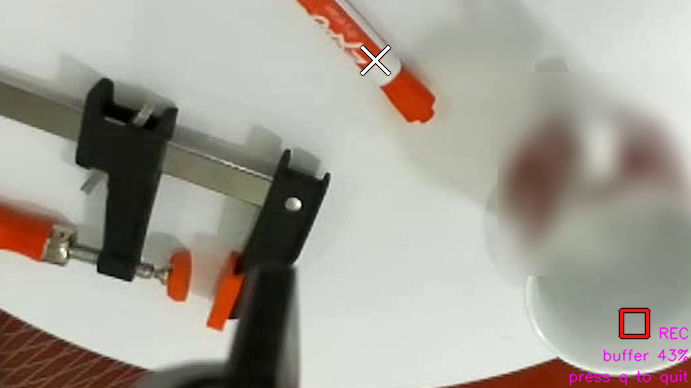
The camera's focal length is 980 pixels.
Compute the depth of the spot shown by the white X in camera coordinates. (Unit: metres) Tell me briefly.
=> Around 0.457 m.
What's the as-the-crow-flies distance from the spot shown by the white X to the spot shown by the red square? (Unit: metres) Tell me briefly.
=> Looks like 0.172 m.
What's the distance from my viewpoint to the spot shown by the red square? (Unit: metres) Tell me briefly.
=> Somewhere near 0.451 m.
